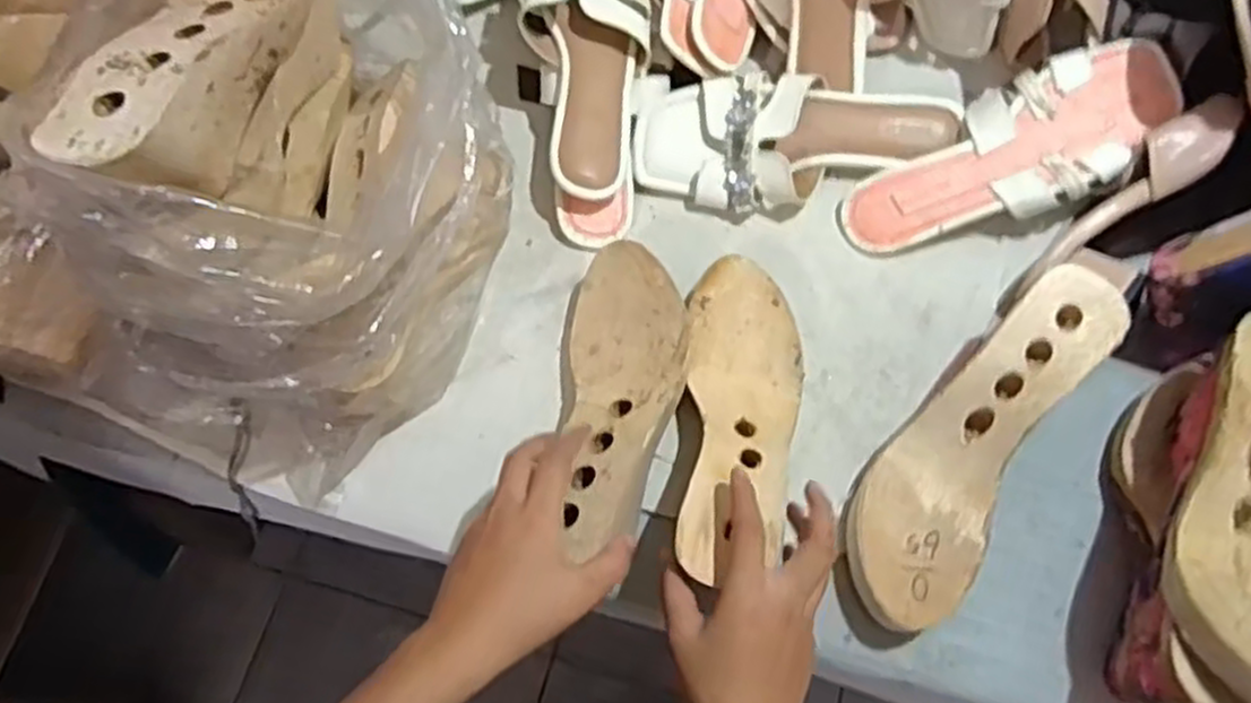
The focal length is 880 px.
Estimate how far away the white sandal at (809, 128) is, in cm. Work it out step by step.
Edge pixels: (632, 139), (959, 139)
Actual span ~ 24.3 cm
Span in pixels = 959 - 632 = 327 px
Distance from the camera = focal length * actual span / span in pixels = 880 * 24.3 / 327 = 65.4 cm
